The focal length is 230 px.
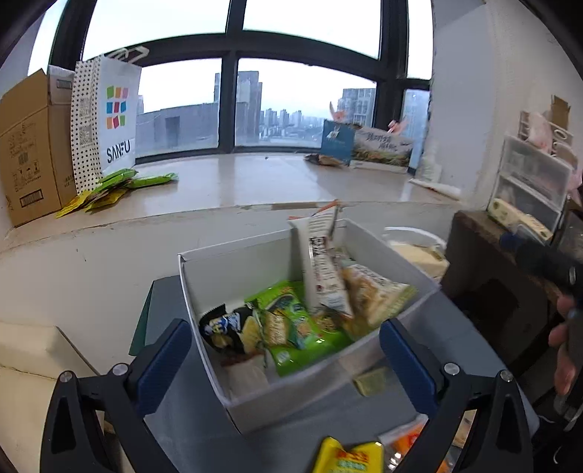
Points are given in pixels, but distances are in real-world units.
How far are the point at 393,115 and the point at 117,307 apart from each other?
126.6 centimetres

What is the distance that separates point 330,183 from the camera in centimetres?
55.7

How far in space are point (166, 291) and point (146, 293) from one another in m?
0.080

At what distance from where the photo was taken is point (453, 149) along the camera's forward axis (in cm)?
64.2

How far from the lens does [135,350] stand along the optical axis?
0.436m

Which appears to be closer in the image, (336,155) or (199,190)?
(199,190)

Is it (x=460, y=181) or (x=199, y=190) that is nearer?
(x=199, y=190)

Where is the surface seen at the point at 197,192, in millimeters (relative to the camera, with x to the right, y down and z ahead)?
(-191, -93, 438)

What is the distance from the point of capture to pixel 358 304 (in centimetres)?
28.0

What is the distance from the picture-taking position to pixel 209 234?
0.389m

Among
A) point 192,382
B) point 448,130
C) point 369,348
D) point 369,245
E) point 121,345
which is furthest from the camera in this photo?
point 448,130

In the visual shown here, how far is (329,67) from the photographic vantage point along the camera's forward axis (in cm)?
77.3

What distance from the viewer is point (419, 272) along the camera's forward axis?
28.2 centimetres

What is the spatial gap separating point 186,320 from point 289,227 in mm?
248

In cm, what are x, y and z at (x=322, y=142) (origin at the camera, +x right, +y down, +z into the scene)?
(13.0, -39.6, 90.3)

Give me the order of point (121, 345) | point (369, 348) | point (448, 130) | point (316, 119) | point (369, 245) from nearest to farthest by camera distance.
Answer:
point (369, 348) → point (369, 245) → point (121, 345) → point (448, 130) → point (316, 119)

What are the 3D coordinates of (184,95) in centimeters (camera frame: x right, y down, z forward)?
(-40.3, -55.3, 69.1)

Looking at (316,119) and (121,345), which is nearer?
(121,345)

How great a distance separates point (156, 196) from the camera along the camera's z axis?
1.357 ft

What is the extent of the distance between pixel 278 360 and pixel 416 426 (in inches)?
8.15

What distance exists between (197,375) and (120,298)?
0.285 meters

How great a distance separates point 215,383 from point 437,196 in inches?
30.35

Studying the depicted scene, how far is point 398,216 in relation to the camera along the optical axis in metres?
0.524
